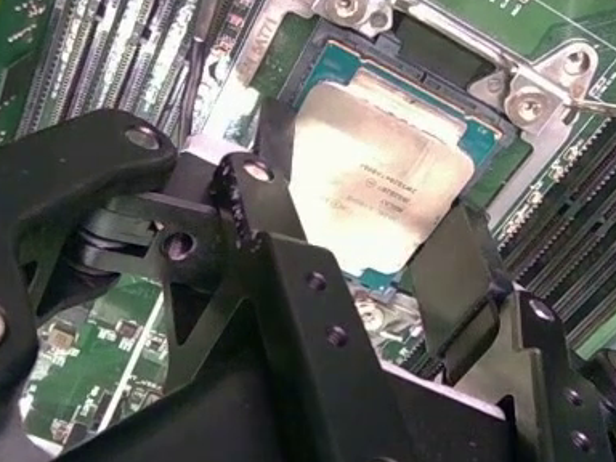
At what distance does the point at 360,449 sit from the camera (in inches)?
2.56

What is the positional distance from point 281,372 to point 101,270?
46 millimetres

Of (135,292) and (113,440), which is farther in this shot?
(135,292)

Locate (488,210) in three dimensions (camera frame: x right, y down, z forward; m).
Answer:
(0.045, -0.005, 0.159)

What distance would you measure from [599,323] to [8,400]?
0.521 feet

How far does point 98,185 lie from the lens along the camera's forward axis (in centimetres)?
9.4

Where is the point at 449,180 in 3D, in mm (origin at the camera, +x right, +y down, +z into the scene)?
(33, -12, 148)

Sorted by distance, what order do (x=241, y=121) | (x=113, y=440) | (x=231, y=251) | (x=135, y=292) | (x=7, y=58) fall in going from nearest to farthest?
(x=113, y=440) → (x=231, y=251) → (x=7, y=58) → (x=241, y=121) → (x=135, y=292)

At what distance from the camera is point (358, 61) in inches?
5.33

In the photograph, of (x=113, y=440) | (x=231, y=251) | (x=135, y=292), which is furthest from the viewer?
(x=135, y=292)

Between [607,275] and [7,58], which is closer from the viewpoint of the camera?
[7,58]

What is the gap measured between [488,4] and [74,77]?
0.307 feet

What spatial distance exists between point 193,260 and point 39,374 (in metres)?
0.12

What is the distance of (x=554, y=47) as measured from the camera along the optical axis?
5.39 inches

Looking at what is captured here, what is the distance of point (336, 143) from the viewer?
0.14 metres

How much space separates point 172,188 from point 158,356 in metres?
0.10

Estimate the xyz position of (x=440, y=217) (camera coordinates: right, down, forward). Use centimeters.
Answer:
(3.2, -0.3, 15.3)

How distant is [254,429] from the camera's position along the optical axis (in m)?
0.07

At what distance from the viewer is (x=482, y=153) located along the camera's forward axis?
14.5cm

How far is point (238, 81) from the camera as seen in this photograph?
0.474 feet

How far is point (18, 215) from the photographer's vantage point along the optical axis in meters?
0.08

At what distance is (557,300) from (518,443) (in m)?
0.10

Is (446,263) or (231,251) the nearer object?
(231,251)
